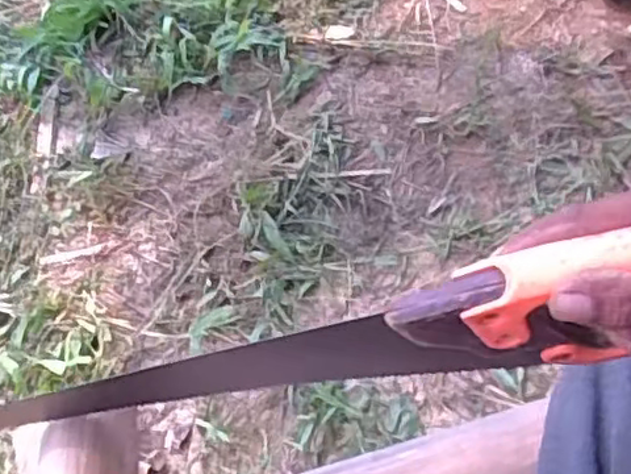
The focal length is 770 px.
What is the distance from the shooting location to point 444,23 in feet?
3.236

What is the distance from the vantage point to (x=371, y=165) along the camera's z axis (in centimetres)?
84.9

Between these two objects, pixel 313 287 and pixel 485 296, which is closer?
pixel 485 296

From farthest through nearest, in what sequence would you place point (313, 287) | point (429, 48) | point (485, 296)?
point (429, 48)
point (313, 287)
point (485, 296)

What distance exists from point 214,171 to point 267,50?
196mm

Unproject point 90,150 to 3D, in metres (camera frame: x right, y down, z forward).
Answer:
(-0.266, -0.102, 0.899)

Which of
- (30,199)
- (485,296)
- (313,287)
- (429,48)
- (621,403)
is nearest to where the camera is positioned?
(485,296)

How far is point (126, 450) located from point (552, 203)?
0.494m

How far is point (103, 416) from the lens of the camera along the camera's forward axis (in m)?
0.493

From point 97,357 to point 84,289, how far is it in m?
0.090

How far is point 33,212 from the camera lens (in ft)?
2.736

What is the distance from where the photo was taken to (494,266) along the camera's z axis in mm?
392

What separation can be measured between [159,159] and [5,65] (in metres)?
0.254

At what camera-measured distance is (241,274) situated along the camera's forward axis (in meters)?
0.767

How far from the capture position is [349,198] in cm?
82.3

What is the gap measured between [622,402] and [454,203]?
34.0 centimetres

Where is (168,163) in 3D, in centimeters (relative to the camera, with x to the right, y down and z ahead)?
(-16.7, -8.3, 86.9)

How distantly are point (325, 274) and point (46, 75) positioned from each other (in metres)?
0.452

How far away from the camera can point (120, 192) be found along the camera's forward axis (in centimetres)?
84.5

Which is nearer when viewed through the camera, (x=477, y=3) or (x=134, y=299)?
(x=134, y=299)

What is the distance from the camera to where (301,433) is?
2.205ft

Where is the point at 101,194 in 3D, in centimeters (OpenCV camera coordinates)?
(-23.6, -4.7, 84.1)

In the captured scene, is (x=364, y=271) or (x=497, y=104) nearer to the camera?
(x=364, y=271)
